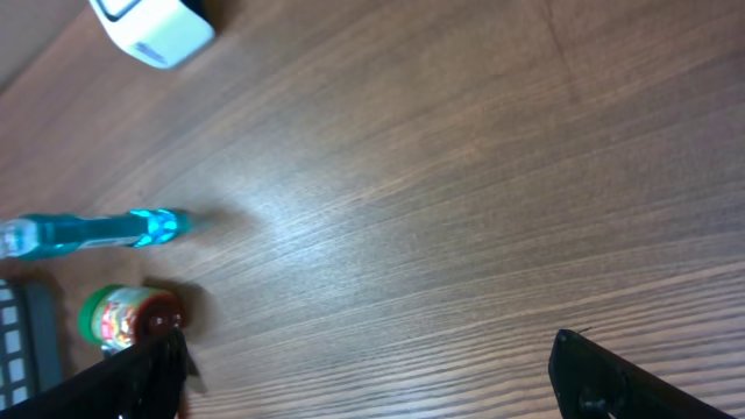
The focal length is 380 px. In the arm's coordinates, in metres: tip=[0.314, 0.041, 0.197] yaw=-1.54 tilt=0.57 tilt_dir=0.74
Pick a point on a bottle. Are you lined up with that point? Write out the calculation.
Bottle: pixel (128, 313)
Where the gripper would land: (476, 253)
Gap right in the picture ≈ -0.321 m
Gap up in the picture ≈ -0.069 m
Picture right, in the arm's axes = (cos(yaw), sin(yaw)) = (cos(-1.54), sin(-1.54)) = (0.031, -1.000)
Picture up, in the arm's axes = (-sin(yaw), cos(yaw)) = (1.000, 0.031)
Move = gap right × picture right + gap up × picture up = -0.321 × (0.031, -1.000) + (-0.069) × (1.000, 0.031) = (-0.079, 0.319) m
Target = tip + move = (0.314, 0.041) + (-0.079, 0.319) = (0.235, 0.360) m
Length of the move = √((-0.079)² + 0.319²) = 0.329 m
Lined up (within 0.02 m)? 0.329 ≥ 0.02, so no
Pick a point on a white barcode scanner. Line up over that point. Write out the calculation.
White barcode scanner: pixel (161, 29)
Where the gripper would land: (476, 253)
Gap right in the picture ≈ -0.291 m
Gap up in the picture ≈ 0.207 m
Picture right, in the arm's axes = (cos(yaw), sin(yaw)) = (cos(-1.54), sin(-1.54)) = (0.031, -1.000)
Picture up, in the arm's axes = (-sin(yaw), cos(yaw)) = (1.000, 0.031)
Move = gap right × picture right + gap up × picture up = -0.291 × (0.031, -1.000) + 0.207 × (1.000, 0.031) = (0.198, 0.297) m
Target = tip + move = (0.314, 0.041) + (0.198, 0.297) = (0.512, 0.338) m
Length of the move = √(0.198² + 0.297²) = 0.357 m
Already lined up (within 0.02 m)? 0.357 ≥ 0.02, so no
